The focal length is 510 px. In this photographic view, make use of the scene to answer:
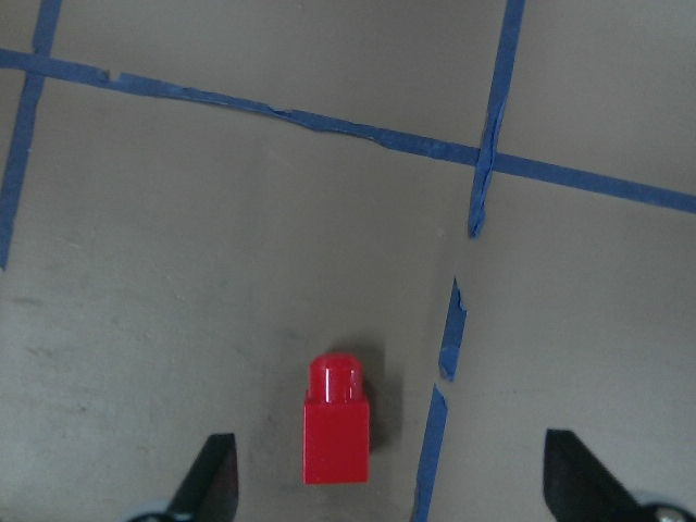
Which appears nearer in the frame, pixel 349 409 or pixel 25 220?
pixel 349 409

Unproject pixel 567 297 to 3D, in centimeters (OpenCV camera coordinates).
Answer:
(11.7, 2.0, 27.3)

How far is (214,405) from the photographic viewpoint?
0.264 m

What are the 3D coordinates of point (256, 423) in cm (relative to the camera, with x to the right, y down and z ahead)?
(-4.9, 8.5, 26.5)

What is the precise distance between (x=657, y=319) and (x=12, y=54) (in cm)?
36.7

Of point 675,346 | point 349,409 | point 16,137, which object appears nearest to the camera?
point 349,409

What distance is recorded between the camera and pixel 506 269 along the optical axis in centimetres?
27.1

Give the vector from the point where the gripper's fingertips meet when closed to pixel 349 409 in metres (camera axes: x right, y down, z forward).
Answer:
(-0.012, 0.011, 0.075)

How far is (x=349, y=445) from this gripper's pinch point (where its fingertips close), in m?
0.081

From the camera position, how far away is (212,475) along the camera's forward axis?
12.2 centimetres

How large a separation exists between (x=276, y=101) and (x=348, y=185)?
0.187 ft

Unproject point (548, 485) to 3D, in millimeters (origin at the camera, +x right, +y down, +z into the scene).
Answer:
(56, 63, 142)

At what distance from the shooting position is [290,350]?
0.870 feet

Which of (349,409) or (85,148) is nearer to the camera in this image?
(349,409)

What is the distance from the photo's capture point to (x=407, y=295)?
268mm

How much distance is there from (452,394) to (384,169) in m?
0.125

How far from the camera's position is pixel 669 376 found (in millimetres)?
277

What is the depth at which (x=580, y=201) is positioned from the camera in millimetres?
272

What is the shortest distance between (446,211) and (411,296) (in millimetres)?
49

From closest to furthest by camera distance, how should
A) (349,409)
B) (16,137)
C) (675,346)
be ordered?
(349,409)
(16,137)
(675,346)

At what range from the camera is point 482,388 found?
0.889ft

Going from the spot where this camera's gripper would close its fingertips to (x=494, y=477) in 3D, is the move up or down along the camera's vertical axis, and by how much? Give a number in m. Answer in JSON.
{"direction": "down", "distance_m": 0.059}

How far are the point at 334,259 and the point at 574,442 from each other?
0.510 ft

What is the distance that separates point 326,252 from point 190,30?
134mm

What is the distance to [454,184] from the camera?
26.8 centimetres

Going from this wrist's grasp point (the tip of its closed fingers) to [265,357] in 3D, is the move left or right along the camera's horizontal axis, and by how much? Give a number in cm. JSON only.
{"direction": "left", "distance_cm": 5.6}
